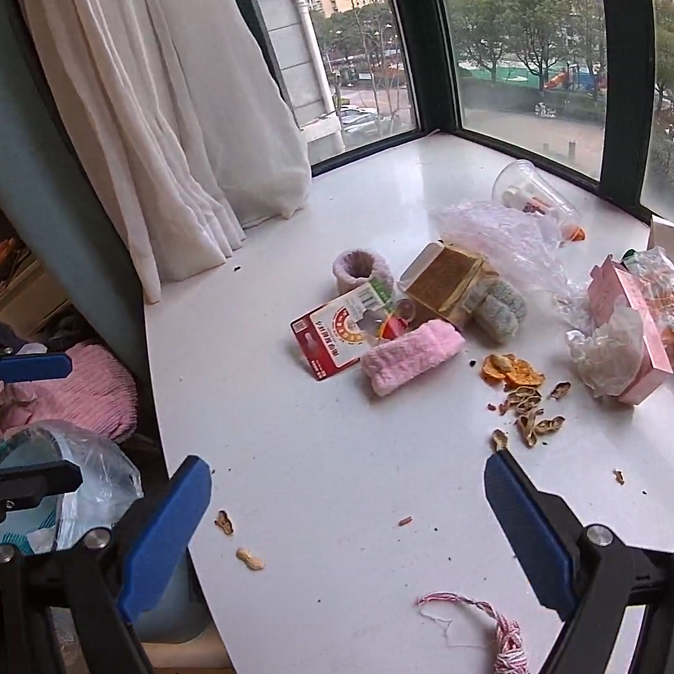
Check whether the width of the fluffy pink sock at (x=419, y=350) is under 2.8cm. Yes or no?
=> no
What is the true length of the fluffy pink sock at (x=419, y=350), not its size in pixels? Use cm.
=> 9.8cm
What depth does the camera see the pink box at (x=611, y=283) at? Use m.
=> 0.330m
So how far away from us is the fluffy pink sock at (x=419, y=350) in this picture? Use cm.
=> 35.7cm
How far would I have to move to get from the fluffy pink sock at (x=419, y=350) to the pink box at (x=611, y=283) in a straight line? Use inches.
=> 9.2in
